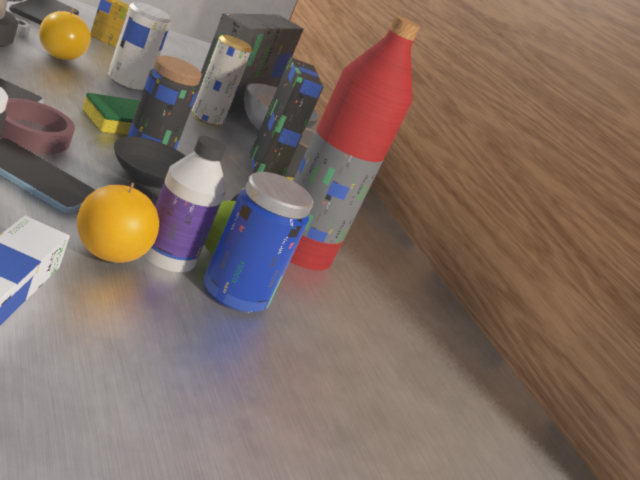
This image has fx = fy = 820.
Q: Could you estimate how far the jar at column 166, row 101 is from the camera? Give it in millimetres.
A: Estimated at 1053 millimetres.
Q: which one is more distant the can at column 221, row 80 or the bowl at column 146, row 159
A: The can lies farther out.
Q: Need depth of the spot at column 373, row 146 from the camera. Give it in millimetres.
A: Maybe 939 millimetres.
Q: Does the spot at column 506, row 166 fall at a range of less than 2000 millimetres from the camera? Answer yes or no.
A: yes
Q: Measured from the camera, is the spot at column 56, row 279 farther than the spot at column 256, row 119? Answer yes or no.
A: no
